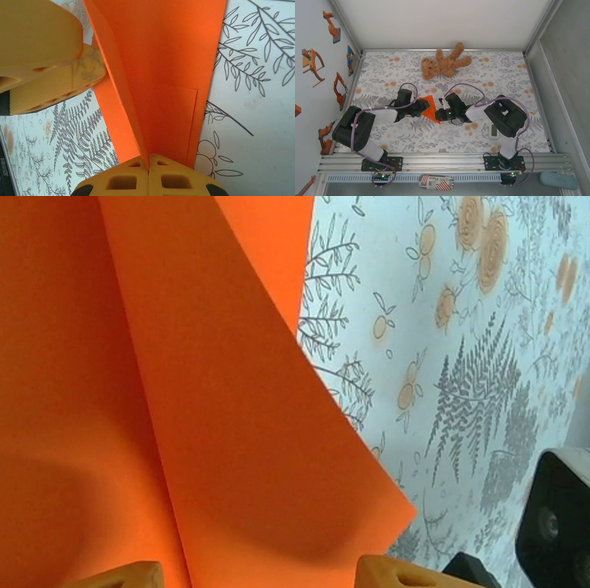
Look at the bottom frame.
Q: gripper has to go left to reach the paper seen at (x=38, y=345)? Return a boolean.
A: True
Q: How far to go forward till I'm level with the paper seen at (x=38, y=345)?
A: 0.7 centimeters.
